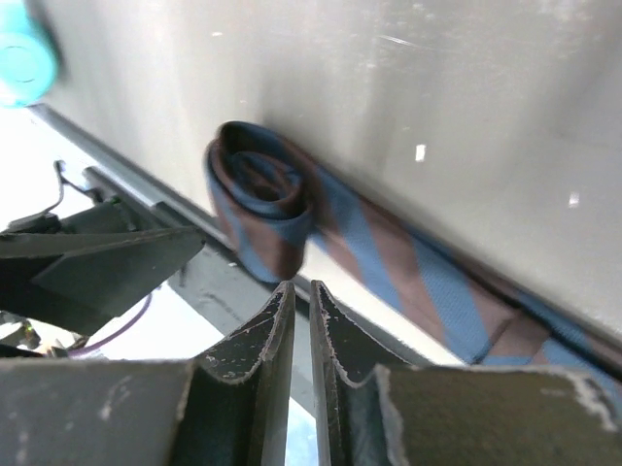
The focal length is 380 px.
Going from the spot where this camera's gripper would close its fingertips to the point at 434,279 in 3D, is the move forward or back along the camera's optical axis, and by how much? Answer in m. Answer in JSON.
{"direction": "forward", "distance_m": 0.028}

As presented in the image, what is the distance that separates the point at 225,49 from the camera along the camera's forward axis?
223 millimetres

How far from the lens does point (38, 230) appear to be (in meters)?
0.350

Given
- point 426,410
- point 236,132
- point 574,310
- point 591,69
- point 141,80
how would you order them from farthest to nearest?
point 141,80 → point 236,132 → point 574,310 → point 591,69 → point 426,410

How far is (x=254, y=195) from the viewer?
0.646ft

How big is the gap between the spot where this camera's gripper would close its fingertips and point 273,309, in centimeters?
3.9

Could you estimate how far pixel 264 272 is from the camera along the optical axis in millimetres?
207

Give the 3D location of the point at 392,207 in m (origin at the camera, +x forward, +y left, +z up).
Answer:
(0.192, -0.041, 0.015)

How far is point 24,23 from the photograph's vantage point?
0.355 m

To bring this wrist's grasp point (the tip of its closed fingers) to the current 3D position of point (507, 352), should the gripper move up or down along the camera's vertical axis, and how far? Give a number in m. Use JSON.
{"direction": "down", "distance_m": 0.032}

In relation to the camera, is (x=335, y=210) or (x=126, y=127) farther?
(x=126, y=127)

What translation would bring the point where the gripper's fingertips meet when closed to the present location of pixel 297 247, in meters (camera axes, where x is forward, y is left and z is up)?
(0.052, 0.003, 0.014)

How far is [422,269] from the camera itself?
0.180 meters

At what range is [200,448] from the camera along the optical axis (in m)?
0.039

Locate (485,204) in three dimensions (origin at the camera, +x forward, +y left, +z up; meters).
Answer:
(0.159, -0.073, 0.013)

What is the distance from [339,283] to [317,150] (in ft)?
0.291

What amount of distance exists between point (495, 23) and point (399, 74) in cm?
4.0

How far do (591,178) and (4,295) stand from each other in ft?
0.724

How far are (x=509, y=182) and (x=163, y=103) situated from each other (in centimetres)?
25.6

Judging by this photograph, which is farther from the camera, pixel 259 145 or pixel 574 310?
pixel 259 145

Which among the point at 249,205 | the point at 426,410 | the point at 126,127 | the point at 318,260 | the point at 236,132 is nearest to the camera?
the point at 426,410

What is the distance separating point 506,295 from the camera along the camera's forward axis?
164 mm

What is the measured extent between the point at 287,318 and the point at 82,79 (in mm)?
396

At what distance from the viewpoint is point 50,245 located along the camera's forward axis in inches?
6.08

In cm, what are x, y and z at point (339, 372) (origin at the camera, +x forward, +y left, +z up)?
(6.6, -0.5, -2.4)

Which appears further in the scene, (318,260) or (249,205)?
(318,260)

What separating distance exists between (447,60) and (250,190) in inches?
4.30
